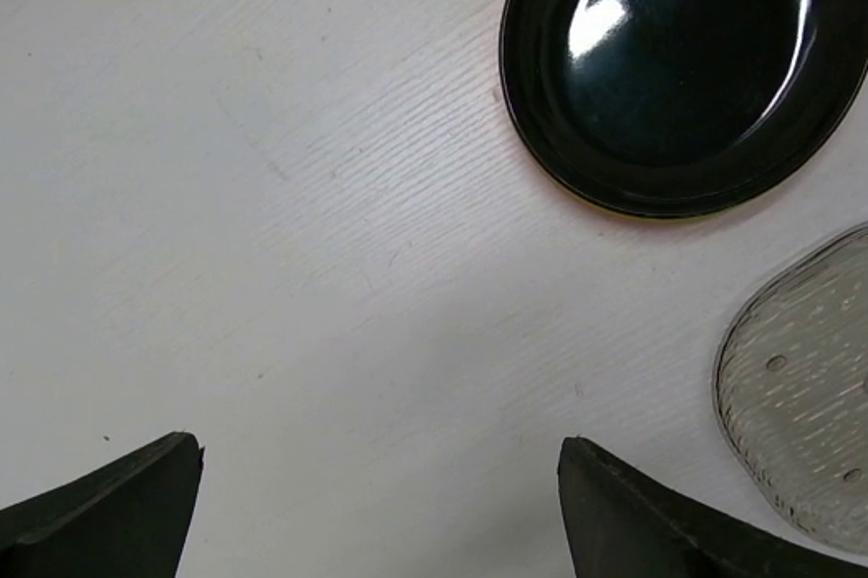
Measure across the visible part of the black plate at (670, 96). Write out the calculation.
Physical size ≈ 14.3 cm
Edges: (506, 96), (853, 96)
Size in the image = 853 − 506 = 347 px
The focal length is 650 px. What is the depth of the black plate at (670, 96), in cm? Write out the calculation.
Distance = focal length × physical size / size in the image = 650 × 14.3 / 347 = 26.8 cm
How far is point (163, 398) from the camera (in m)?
0.38
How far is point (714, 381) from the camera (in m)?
0.32
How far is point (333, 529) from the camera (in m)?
0.37
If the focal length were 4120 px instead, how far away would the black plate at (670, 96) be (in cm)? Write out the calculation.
Distance = focal length × physical size / size in the image = 4120 × 14.3 / 347 = 169.8 cm
